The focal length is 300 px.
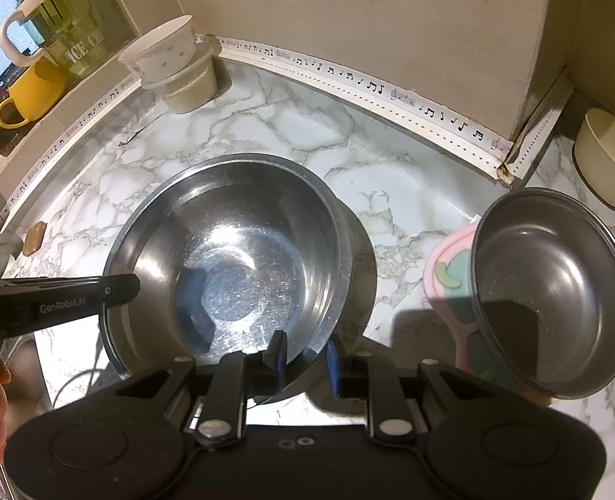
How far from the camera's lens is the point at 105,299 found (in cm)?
15.6

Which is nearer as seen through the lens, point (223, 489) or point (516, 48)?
point (223, 489)

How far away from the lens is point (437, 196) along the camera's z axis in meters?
0.246

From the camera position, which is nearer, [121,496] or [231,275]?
[121,496]

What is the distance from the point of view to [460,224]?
0.758 ft

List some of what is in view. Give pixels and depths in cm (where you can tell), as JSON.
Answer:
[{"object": "green jar", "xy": [78, 41]}, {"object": "smaller steel bowl", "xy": [556, 292], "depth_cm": 16.2}, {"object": "yellow mug", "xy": [32, 94]}, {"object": "cream bowl", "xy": [610, 160]}, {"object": "pink holder", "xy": [449, 271], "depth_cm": 14.6}]

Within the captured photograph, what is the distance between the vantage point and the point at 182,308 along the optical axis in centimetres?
20.7

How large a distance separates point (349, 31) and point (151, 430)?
0.277 m

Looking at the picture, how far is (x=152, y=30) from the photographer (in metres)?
0.332

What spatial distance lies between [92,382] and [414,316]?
11.86 inches

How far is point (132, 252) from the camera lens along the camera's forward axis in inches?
8.03

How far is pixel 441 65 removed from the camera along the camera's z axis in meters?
0.170

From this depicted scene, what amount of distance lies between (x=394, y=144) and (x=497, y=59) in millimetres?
131

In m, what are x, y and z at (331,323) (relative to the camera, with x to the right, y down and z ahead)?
(0.011, 0.035, 0.146)

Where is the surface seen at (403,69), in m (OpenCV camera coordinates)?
(0.074, -0.141, 0.201)

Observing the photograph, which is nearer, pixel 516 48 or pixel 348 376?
pixel 348 376

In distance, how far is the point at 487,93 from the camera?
15.8 centimetres

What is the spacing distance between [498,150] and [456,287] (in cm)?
11.9
